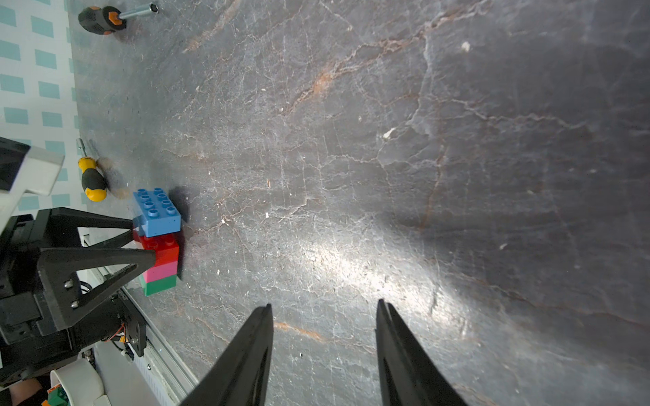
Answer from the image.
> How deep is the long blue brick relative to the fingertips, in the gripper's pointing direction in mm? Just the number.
148
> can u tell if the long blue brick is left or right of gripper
left
